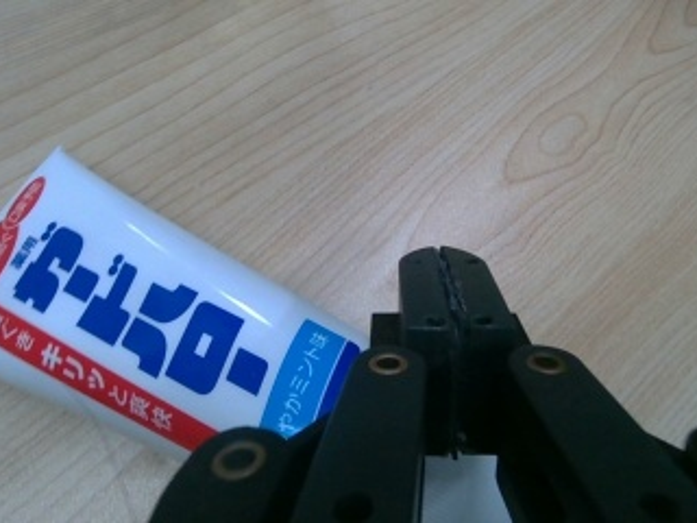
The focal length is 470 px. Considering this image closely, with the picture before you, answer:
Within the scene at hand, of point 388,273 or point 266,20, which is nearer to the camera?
point 388,273

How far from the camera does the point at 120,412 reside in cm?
10.9

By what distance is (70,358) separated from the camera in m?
0.110

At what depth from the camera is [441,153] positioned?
0.160 meters

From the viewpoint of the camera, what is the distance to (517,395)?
0.066 metres

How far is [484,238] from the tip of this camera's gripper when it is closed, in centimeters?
4.6

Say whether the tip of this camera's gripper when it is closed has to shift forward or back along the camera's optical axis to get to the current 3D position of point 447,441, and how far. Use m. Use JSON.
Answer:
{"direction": "back", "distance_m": 0.033}

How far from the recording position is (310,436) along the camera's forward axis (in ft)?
0.212

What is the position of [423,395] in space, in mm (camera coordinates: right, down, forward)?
(10, 18, 64)

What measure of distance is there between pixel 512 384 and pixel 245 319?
0.061 meters

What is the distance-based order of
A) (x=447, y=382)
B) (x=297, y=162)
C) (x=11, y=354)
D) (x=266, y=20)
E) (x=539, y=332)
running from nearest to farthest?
(x=447, y=382) < (x=11, y=354) < (x=539, y=332) < (x=297, y=162) < (x=266, y=20)

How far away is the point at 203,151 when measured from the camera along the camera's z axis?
157mm

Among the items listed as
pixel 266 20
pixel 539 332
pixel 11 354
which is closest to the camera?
pixel 11 354

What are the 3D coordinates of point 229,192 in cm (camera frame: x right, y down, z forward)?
(-3.7, -2.1, 15.1)

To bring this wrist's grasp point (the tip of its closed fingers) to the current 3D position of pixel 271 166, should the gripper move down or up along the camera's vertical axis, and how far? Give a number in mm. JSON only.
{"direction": "up", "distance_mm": 37}

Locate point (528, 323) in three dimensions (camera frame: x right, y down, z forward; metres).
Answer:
(0.054, 0.019, 0.137)

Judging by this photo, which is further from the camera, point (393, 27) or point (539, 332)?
point (393, 27)

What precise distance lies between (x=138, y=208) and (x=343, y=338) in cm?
6.5

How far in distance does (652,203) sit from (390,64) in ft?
0.349

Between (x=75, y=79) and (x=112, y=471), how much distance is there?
12.8 centimetres

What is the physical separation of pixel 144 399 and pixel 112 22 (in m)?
0.144

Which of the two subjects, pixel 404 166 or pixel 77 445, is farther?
pixel 404 166

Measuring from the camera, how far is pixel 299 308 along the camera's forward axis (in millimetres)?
112

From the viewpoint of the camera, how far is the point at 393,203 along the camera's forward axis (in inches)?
5.97

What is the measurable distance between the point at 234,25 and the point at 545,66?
0.395 ft

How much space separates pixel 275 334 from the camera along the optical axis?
105 mm

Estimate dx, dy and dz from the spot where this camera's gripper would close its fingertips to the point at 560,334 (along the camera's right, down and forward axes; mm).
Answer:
(44, 15, 25)
